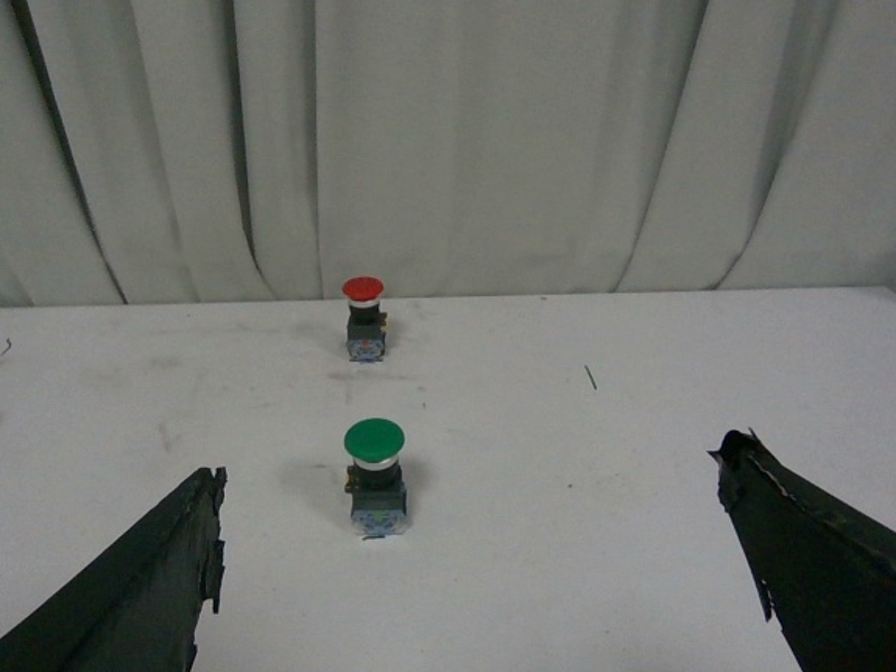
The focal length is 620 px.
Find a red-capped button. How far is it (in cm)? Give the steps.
Position in the image: (360, 289)
Opposite edges: (343, 289), (382, 289)
Apparent size = 382 - 343 = 39 px
Actual size: about 3.6 cm
Distance = focal length * actual size / apparent size = 620 * 3.6 / 39 = 57.2 cm
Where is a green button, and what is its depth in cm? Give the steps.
Position in the image: (374, 440)
Opposite edges: (345, 440), (404, 440)
Apparent size = 404 - 345 = 59 px
Actual size: about 3.7 cm
Distance = focal length * actual size / apparent size = 620 * 3.7 / 59 = 38.9 cm
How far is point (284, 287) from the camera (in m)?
0.691
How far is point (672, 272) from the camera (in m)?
0.681
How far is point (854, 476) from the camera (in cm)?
45.5
